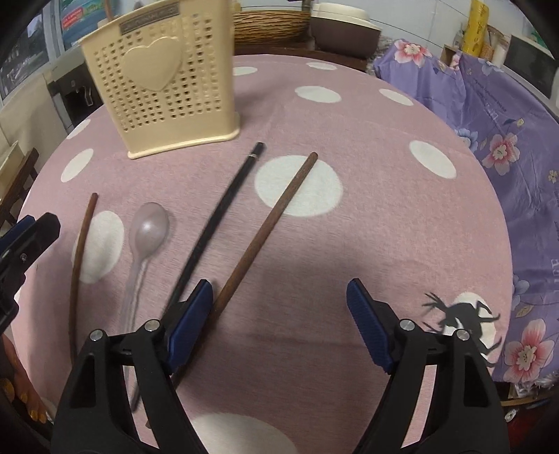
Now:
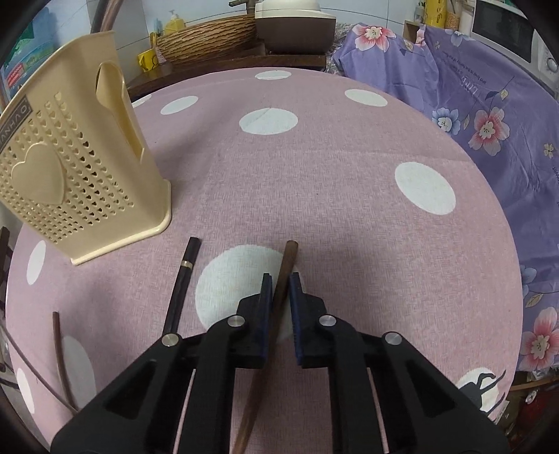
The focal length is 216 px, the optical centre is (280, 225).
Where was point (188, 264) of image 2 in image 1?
[255, 156]
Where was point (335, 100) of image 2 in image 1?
[371, 92]
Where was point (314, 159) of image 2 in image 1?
[352, 122]
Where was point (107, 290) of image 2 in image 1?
[167, 173]
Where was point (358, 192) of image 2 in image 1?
[382, 146]
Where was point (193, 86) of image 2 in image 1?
[252, 60]
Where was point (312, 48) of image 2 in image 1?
[356, 52]
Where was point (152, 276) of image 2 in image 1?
[218, 164]
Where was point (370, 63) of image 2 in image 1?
[404, 75]
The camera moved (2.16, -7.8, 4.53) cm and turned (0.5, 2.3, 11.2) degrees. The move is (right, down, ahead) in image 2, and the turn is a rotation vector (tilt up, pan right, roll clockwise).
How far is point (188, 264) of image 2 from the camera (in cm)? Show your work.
In image 1: (255, 156)
Lens distortion: too large to triangulate
Depth ≈ 13.2 cm
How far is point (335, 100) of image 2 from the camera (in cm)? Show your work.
In image 1: (371, 92)
Lens distortion: too large to triangulate
Depth ≈ 26.9 cm
